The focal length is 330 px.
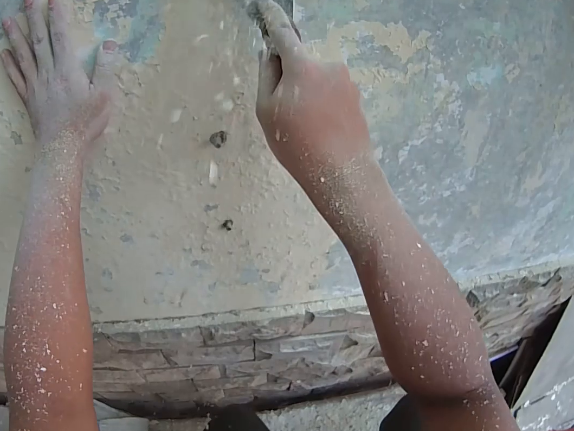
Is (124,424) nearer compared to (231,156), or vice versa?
(231,156)

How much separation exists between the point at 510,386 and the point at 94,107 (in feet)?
6.24

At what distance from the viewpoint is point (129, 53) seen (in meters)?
0.26

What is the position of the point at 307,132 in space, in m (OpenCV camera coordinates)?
(0.013, -0.051, 0.201)

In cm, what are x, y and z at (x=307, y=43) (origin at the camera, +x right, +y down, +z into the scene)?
(2.5, -16.7, 29.1)

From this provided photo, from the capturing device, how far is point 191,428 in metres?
0.79

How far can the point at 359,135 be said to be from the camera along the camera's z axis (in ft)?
0.71

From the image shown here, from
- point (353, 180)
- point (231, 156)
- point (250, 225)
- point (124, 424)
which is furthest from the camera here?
point (124, 424)

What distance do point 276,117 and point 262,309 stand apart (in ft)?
1.53

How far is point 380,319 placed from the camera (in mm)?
228

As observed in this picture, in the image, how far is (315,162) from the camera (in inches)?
8.10

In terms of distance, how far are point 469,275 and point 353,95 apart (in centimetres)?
62.1

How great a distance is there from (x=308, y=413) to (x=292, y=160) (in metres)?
0.89

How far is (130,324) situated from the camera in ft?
1.83

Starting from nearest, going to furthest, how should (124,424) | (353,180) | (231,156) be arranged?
(353,180)
(231,156)
(124,424)

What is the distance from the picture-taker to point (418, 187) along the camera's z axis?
1.504ft

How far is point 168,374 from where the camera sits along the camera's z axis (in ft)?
2.34

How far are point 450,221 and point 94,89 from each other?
53.9 cm

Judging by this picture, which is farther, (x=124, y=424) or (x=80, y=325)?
(x=124, y=424)

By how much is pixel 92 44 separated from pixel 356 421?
3.408ft

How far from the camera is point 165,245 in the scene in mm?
439

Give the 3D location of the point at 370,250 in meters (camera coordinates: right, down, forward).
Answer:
(0.054, 0.021, 0.209)
